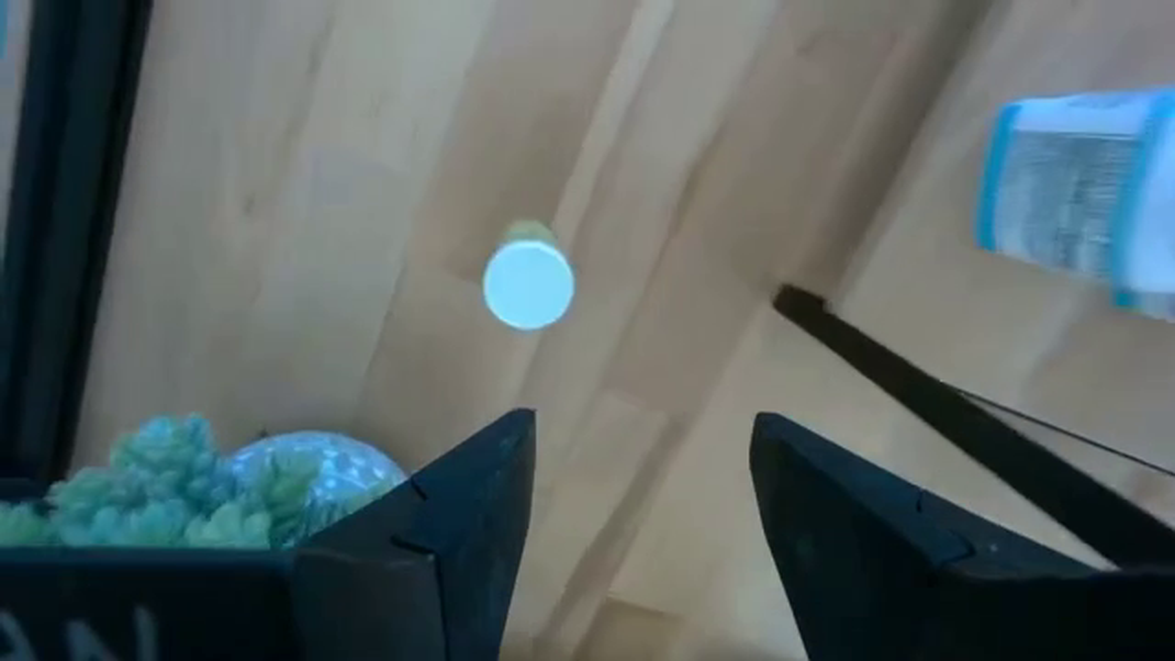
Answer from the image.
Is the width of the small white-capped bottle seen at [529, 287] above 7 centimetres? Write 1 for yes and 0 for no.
0
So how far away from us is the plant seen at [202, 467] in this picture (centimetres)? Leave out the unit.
17
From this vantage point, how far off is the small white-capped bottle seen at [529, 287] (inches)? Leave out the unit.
7
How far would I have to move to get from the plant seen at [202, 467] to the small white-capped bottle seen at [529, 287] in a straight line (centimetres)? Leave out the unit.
11
